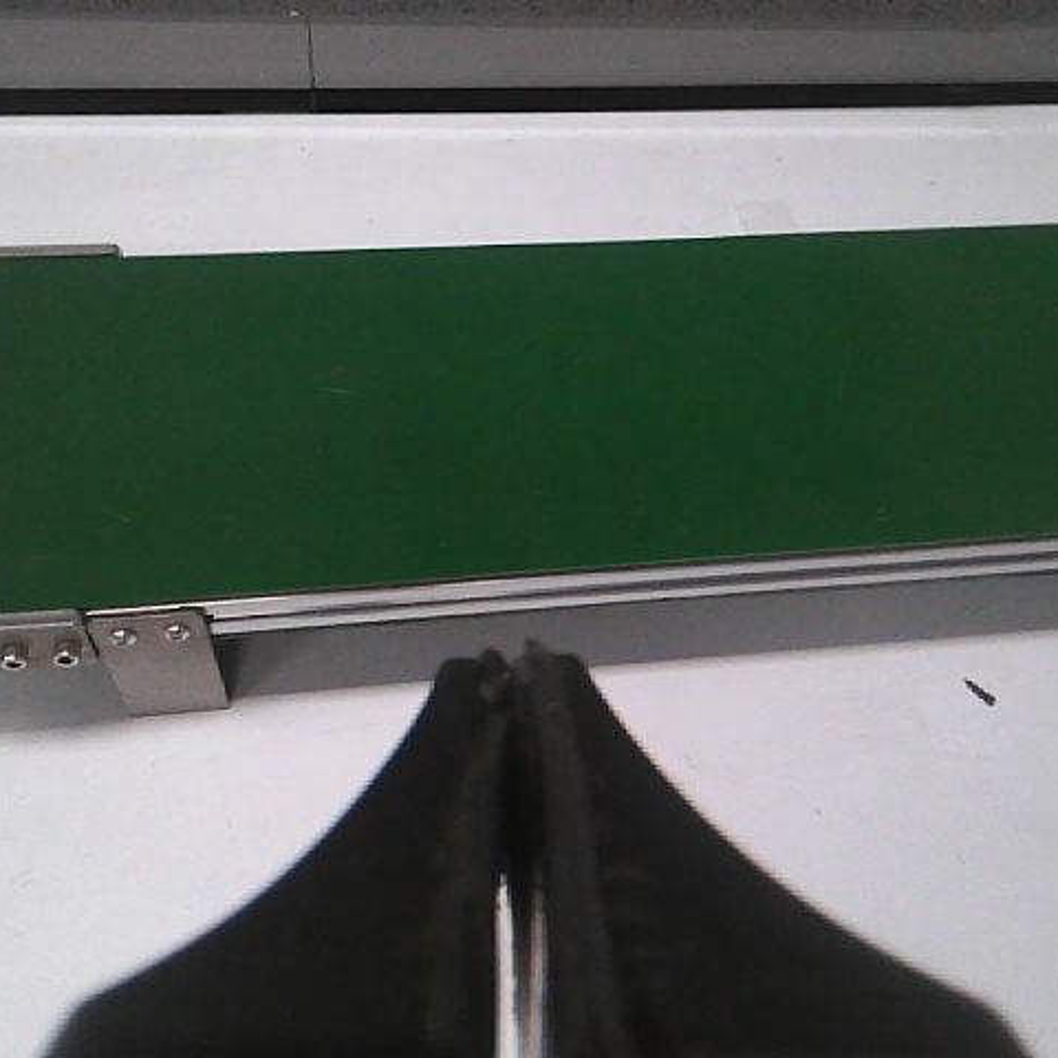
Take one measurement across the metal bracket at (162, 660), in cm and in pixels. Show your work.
Actual size ≈ 3.2 cm
Endpoints: (107, 666), (215, 656)
Size in the image = √((215 - 107)² + (666 - 656)²) = 108 px
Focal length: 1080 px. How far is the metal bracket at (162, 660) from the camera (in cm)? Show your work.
Distance = focal length × actual size / size in the image = 1080 × 3.2 / 108 = 32.0 cm
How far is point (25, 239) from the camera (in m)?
0.50
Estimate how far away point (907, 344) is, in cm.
40.7
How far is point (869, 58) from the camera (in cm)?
59.2
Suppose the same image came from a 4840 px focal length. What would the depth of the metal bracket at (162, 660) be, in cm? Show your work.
Distance = focal length × actual size / size in the image = 4840 × 3.2 / 108 = 143.4 cm
